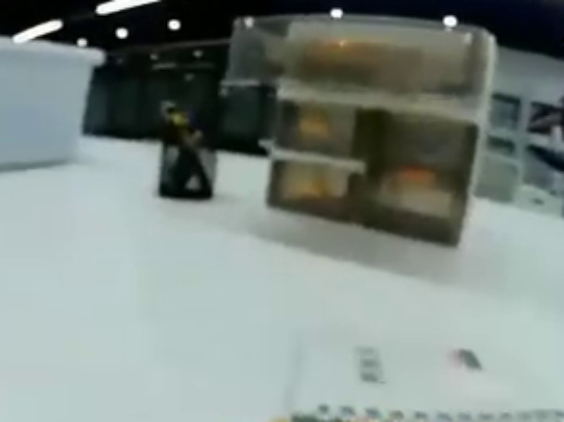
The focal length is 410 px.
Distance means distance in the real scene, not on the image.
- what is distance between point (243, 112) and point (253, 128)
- 0.261 m
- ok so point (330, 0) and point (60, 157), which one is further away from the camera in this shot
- point (330, 0)
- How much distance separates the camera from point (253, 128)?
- 5.605 m
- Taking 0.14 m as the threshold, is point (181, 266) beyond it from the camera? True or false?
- true
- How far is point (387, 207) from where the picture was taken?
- 0.418 m
